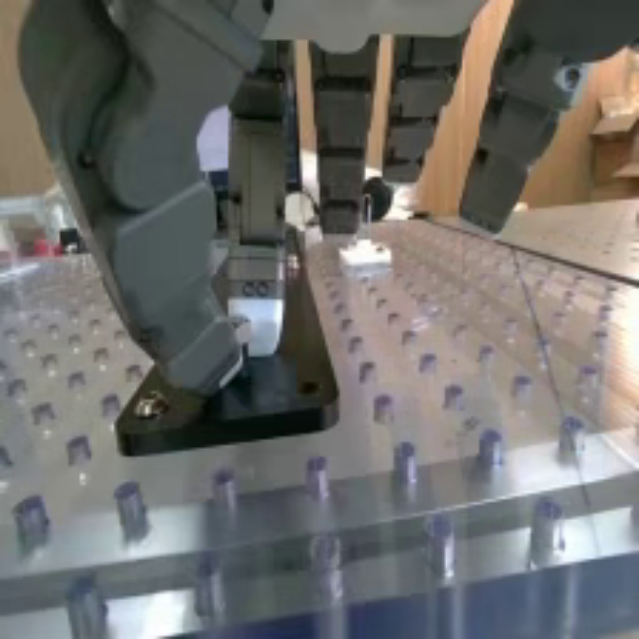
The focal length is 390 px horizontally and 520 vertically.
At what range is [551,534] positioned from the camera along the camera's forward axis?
0.081 meters

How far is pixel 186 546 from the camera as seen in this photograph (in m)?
0.087

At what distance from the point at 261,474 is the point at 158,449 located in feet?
0.110

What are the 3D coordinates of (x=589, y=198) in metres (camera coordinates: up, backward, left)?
(0.688, -2.949, -2.020)

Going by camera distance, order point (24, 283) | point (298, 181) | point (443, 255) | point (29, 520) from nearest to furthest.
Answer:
1. point (29, 520)
2. point (443, 255)
3. point (24, 283)
4. point (298, 181)

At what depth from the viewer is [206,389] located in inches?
4.66

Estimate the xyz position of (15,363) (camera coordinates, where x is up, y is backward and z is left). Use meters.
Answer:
(-0.017, -0.192, 0.153)

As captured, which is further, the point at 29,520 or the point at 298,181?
the point at 298,181

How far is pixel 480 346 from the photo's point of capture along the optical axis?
16.5cm

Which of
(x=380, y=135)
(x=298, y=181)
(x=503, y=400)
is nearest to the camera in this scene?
(x=503, y=400)

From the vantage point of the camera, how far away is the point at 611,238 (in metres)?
0.345

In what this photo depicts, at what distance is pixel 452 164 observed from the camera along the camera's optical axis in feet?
8.976

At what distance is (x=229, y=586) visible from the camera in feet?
0.260

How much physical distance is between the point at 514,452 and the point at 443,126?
2888 mm

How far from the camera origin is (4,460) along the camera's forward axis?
12.0 centimetres

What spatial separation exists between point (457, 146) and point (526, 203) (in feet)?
1.971

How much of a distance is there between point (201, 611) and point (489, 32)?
3213mm

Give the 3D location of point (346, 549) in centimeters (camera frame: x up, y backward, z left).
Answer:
(-3.8, -8.5, -0.5)

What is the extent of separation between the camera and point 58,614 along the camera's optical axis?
0.251ft

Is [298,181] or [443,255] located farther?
[298,181]

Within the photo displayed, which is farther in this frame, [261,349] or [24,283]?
[24,283]

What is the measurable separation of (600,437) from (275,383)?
0.097 m
